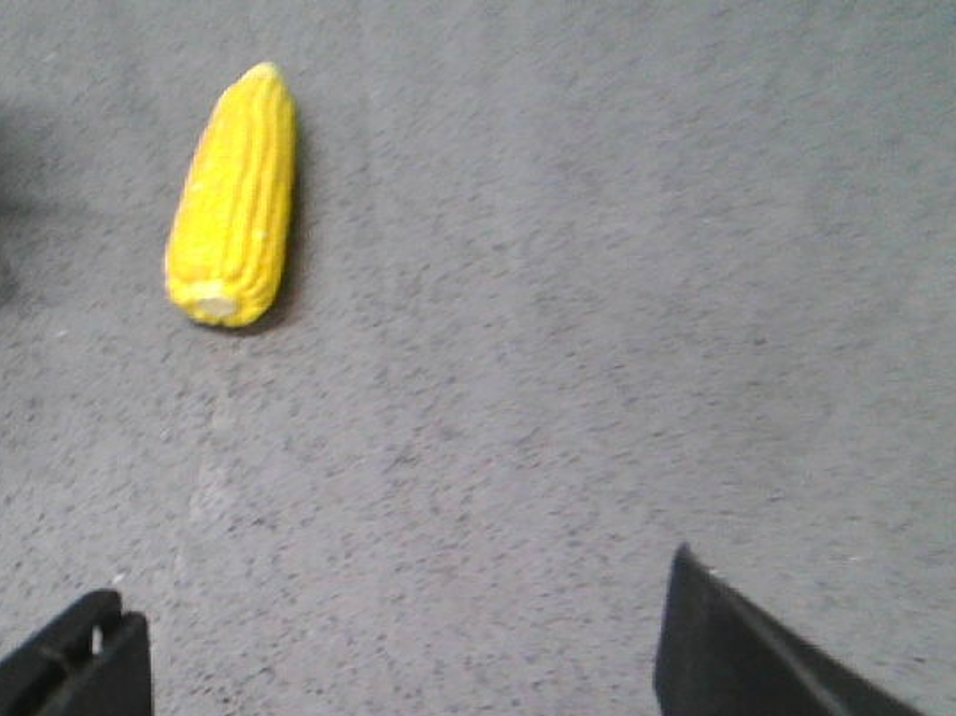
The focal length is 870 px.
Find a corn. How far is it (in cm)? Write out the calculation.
Pixel: (231, 221)
Opposite edges: (186, 185), (290, 200)
Apparent size = sqrt((290 - 186)**2 + (200 - 185)**2) = 105 px
Real size ~ 4.8 cm
Depth = focal length * real size / apparent size = 870 * 4.8 / 105 = 39.8 cm
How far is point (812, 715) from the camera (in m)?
0.079
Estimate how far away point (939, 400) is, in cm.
36.7
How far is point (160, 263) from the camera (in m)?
0.432
